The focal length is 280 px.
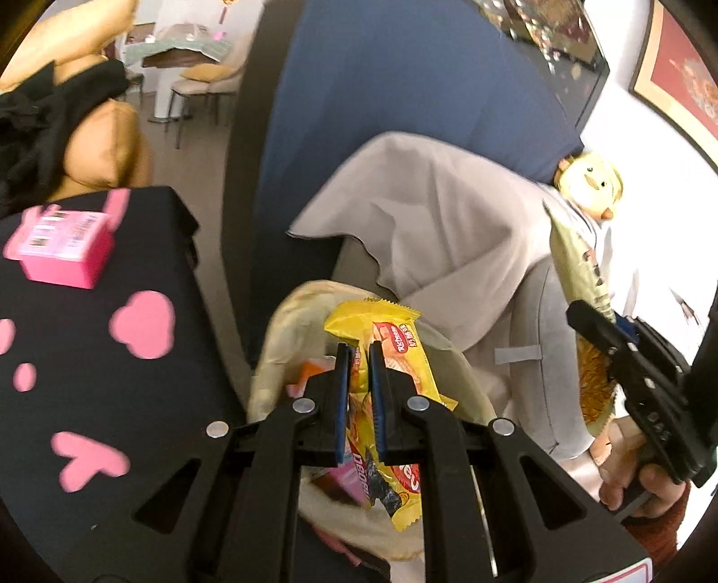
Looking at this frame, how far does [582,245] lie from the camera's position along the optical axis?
12.3 centimetres

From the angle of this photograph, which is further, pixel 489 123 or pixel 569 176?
pixel 569 176

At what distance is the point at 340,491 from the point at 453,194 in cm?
31.0

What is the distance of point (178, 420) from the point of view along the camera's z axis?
0.157 m

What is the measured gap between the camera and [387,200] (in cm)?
37.8

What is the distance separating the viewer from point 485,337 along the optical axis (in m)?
0.358

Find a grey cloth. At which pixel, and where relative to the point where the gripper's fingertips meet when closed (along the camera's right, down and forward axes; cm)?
[440, 215], offset (9.5, -11.4, 16.3)

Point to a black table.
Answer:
[90,359]

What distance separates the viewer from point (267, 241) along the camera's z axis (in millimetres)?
437

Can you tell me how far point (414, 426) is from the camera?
0.237ft

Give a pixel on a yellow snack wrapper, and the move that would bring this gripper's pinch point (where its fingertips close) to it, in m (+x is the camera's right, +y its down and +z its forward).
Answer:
(395,345), offset (0.021, -0.004, 0.010)

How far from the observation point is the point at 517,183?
343 mm

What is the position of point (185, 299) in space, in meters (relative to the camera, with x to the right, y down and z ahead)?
(-0.167, 0.012, 0.232)

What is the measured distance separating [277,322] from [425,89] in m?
0.390

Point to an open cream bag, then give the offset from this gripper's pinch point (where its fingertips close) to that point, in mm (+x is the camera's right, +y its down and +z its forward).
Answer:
(287, 341), offset (-59, 13, 100)

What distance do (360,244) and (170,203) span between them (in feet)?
1.007

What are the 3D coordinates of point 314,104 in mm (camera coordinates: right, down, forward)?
(-54, -234, 296)

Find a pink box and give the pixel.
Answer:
(63, 245)

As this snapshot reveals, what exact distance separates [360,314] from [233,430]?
9.2 centimetres

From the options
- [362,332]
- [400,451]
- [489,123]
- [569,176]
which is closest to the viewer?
[400,451]

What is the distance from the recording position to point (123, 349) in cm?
16.8

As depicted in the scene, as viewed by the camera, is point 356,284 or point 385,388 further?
point 356,284
